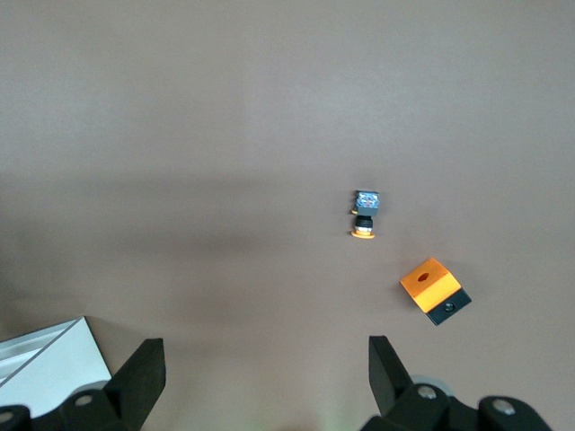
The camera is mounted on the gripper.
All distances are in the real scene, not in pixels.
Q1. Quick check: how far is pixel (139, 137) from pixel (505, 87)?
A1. Estimated: 59.6 cm.

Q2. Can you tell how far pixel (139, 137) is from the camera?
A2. Its depth is about 57.3 cm.

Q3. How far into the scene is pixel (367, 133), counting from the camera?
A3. Maybe 56.6 cm.

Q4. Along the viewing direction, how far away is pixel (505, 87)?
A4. Looks like 54.7 cm.

